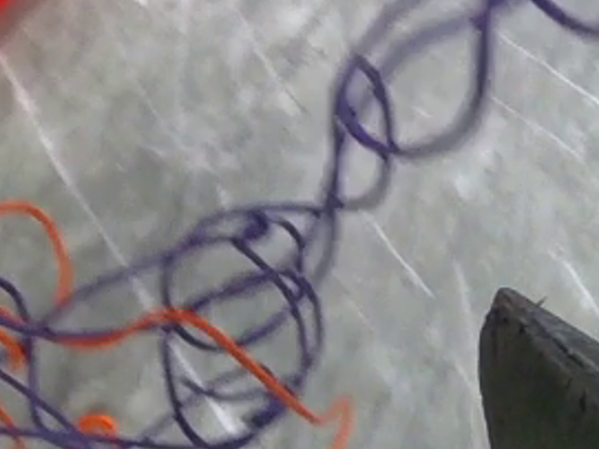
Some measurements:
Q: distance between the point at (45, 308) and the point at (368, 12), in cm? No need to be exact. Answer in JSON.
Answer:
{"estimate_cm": 15}
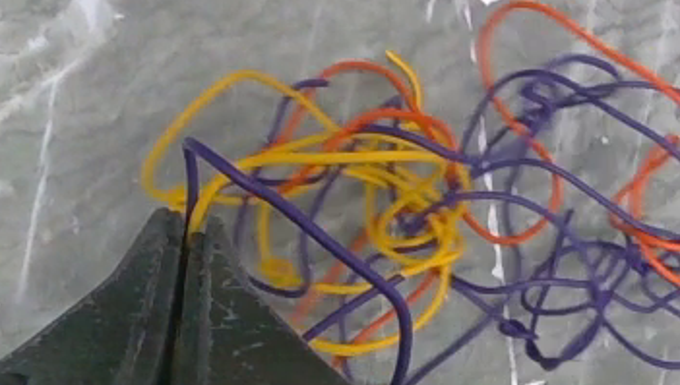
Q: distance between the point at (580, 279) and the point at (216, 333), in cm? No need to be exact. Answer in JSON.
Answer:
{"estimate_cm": 21}
